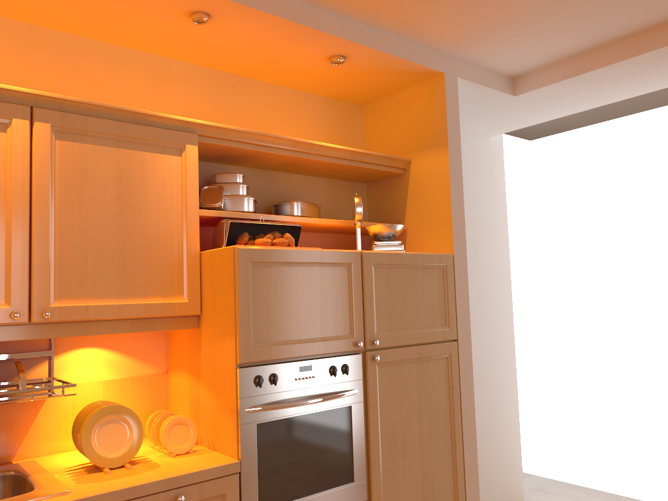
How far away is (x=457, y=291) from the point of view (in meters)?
2.80

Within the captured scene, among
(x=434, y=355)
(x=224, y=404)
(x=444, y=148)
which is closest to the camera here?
(x=224, y=404)

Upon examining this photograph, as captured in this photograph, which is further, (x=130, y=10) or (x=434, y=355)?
(x=434, y=355)

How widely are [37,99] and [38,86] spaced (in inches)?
14.8

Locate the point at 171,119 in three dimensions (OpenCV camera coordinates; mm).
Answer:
(-621, -501, 2206)

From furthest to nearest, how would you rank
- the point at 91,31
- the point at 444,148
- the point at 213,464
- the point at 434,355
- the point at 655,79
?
the point at 655,79 → the point at 444,148 → the point at 434,355 → the point at 91,31 → the point at 213,464

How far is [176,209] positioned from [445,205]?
52.0 inches

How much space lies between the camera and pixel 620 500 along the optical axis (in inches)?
162

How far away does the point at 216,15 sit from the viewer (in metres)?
2.23

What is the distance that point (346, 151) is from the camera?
2.78 m

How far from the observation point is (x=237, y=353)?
2.03 m

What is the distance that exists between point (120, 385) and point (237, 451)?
64 centimetres

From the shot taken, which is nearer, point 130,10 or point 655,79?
point 130,10

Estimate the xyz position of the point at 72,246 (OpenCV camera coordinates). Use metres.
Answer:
(-0.89, -0.01, 1.96)

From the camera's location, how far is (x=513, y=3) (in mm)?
2412

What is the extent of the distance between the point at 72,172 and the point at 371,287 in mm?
1224

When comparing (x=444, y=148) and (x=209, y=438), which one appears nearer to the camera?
(x=209, y=438)

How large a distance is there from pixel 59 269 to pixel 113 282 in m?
0.18

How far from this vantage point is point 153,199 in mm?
2158

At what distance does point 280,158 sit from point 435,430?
1427 millimetres

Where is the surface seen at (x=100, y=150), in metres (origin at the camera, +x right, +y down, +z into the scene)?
(-0.83, -0.35, 2.05)

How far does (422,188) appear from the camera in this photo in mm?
2973

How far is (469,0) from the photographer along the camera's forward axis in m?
2.37
